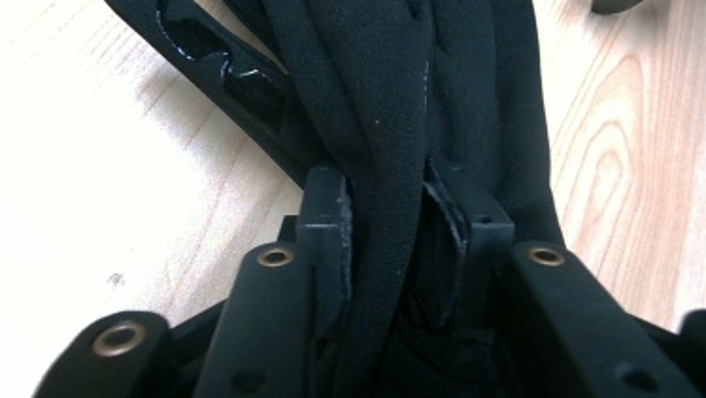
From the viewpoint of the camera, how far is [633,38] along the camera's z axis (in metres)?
0.175

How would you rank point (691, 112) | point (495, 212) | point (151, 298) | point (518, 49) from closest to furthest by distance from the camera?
point (495, 212), point (151, 298), point (518, 49), point (691, 112)

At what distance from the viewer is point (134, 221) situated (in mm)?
108

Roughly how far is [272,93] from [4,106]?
2.86 inches

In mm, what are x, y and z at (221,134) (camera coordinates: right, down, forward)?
(-38, -19, 119)

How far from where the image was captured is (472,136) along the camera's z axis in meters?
0.114

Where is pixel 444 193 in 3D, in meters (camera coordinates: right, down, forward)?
(0.020, -0.001, 0.089)

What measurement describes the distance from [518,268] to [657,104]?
0.470 feet

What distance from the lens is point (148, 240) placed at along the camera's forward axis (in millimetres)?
107

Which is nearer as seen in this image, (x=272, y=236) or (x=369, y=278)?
(x=369, y=278)

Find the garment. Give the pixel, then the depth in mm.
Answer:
[403, 95], 94 mm

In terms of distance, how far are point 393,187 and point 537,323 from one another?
40mm

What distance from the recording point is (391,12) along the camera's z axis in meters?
0.098

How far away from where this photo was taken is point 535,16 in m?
0.151

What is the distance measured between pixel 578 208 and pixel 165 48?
135mm

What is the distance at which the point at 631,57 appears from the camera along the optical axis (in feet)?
0.559

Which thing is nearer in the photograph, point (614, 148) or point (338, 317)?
point (338, 317)

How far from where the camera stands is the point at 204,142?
0.119 m
